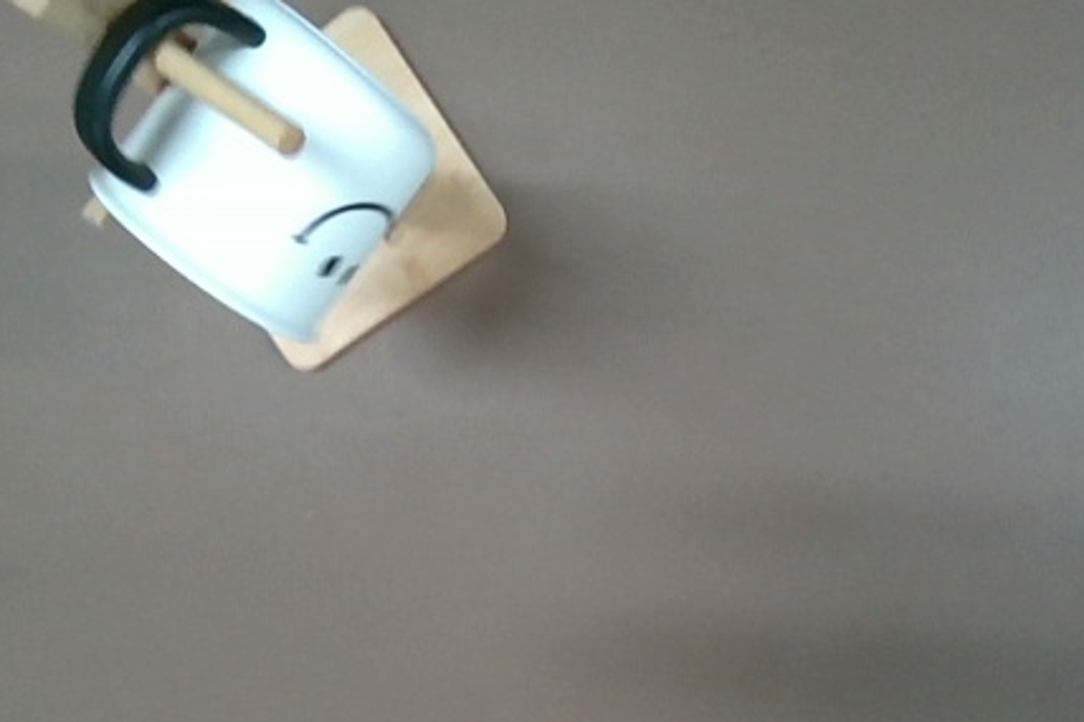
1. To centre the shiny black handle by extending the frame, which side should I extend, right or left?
Left.
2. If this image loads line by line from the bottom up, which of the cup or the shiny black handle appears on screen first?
The cup.
